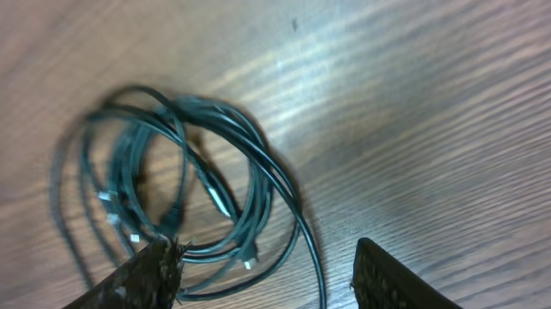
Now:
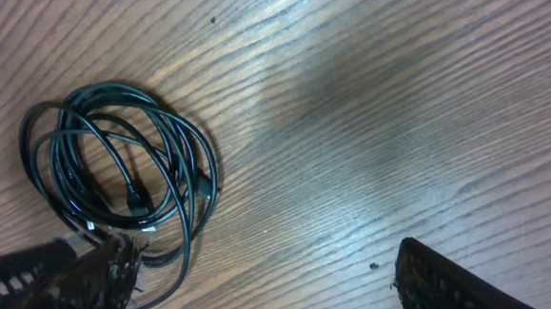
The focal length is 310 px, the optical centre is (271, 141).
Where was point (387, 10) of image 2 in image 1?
[480, 23]
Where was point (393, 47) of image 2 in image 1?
[484, 60]
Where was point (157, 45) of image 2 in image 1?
[231, 47]
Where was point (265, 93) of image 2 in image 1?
[340, 102]
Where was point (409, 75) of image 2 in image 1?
[501, 91]
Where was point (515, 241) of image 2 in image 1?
out of view
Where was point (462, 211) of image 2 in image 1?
out of view
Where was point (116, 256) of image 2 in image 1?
on the gripper
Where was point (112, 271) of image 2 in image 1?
on the gripper
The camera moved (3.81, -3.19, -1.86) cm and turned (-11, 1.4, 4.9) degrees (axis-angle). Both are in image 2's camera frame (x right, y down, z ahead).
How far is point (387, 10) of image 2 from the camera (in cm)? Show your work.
Same point in image 1: (480, 23)
Lens distortion: small
With the camera's turn undone = (480, 23) rotated by (11, -1.4, -4.9) degrees = (476, -68)
Disparity in x = 476 - 387 = 89 px
Pixels from centre = 476 - 271 = 205 px
Depth = (focal length · move right - pixels from centre · move ahead) / disparity = (310 · 3.81 - 205 · (-1.86)) / 89 = (1181.1 - (-381.3)) / 89 = 1562.4 / 89 = 17.6 cm
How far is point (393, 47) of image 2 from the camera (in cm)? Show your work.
Same point in image 1: (484, 60)
Lens distortion: small
With the camera's turn undone = (484, 60) rotated by (11, -1.4, -4.9) degrees = (478, -25)
Disparity in x = 478 - 393 = 85 px
Pixels from centre = 478 - 271 = 207 px
Depth = (focal length · move right - pixels from centre · move ahead) / disparity = (310 · 3.81 - 207 · (-1.86)) / 85 = (1181.1 - (-385.02)) / 85 = 1566.12 / 85 = 18.4 cm
